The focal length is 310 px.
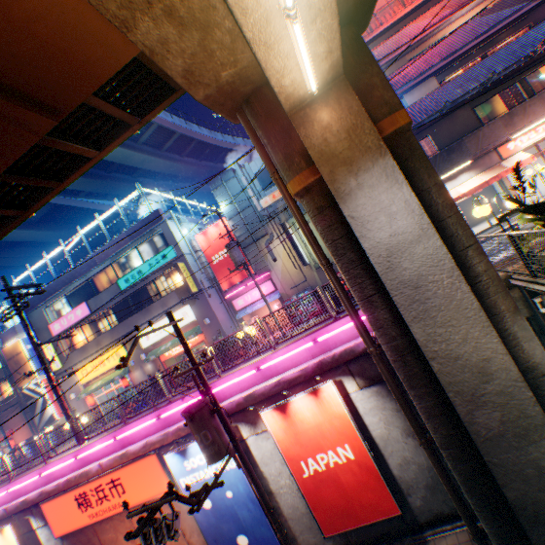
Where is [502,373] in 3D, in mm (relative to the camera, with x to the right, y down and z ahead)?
(4897, 2134, 6514)

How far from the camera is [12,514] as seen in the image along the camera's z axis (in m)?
14.7

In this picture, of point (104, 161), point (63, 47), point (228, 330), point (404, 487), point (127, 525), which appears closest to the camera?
point (63, 47)

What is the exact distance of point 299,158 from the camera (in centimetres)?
766

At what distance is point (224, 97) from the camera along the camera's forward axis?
22.9ft

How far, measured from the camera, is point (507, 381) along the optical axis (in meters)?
6.50

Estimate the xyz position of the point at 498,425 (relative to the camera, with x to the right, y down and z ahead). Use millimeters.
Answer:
(4869, 3286, 6611)

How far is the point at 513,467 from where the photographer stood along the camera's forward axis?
660 cm

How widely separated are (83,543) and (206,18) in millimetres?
19175

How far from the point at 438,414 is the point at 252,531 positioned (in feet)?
25.9

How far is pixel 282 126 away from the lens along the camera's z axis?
771 centimetres

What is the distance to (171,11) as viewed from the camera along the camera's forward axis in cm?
439

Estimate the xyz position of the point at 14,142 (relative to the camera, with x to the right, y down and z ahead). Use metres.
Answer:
(-5.06, -2.56, 6.21)

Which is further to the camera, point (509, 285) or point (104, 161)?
point (104, 161)

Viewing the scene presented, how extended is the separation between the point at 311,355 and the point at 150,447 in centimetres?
727

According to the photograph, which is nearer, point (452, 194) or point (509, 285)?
point (509, 285)

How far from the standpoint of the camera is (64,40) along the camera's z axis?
4.91 metres

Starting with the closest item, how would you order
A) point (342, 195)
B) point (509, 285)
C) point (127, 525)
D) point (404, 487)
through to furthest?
point (342, 195)
point (509, 285)
point (404, 487)
point (127, 525)

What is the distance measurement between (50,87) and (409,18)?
1128 inches

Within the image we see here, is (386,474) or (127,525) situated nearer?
(386,474)

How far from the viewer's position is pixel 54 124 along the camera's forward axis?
625cm

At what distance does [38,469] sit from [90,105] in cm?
1584

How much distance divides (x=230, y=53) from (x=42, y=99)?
137 inches
